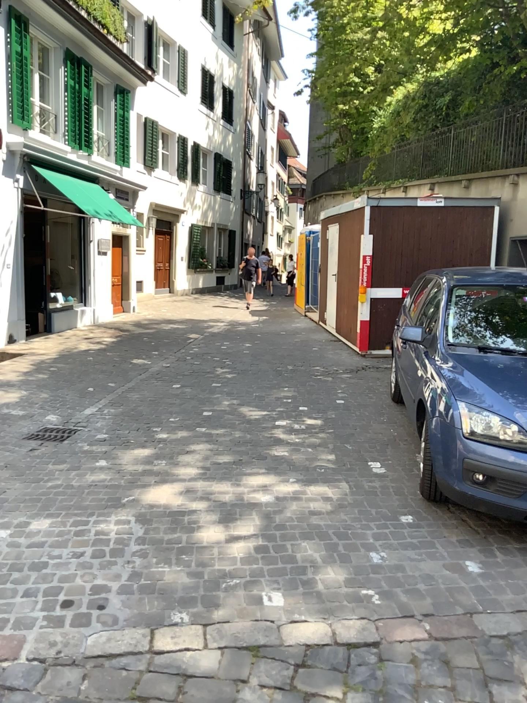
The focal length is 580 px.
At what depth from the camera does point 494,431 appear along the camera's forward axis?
325 cm

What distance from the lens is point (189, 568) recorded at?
113 inches

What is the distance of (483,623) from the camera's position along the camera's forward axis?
8.29ft

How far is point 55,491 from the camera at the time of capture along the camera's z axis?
3785mm

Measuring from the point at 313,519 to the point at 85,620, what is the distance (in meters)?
1.43

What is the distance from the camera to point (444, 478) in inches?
129

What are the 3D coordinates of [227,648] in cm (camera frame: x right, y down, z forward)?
(-15, 118, 232)

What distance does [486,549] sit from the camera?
3.14 metres

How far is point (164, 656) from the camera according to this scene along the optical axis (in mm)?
2260

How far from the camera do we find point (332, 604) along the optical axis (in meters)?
2.63

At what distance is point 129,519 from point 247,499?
740 mm

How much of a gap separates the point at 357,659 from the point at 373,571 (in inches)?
26.0

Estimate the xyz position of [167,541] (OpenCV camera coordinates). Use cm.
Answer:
(-52, 103, 314)

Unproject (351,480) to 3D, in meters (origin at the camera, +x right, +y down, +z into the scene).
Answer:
(0.60, 0.91, 4.05)

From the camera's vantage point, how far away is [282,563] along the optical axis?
2949 mm
